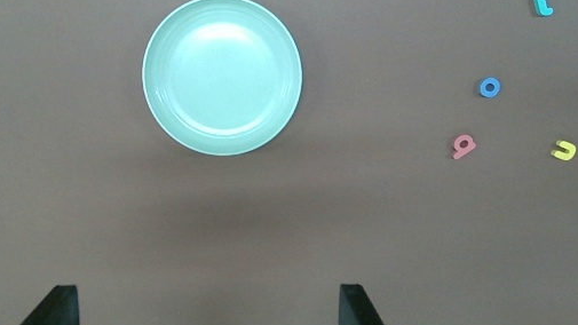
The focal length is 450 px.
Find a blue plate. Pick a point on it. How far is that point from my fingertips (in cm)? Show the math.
Where the fingertips would meet: pixel (210, 295), depth ≈ 16.4 cm
Blue plate: pixel (220, 62), depth ≈ 56.2 cm
Ahead = object depth - fingertip depth = 56.2 - 16.4 = 39.8 cm
Right of the fingertips ≈ -1.2 cm
Down from the fingertips ≈ -14.5 cm
Total distance = √(ahead² + right² + down²) = √(39.8² + (-1.2)² + (-14.5)²) = 42.4 cm
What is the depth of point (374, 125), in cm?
57.7
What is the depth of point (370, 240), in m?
0.606
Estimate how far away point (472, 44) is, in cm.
55.5
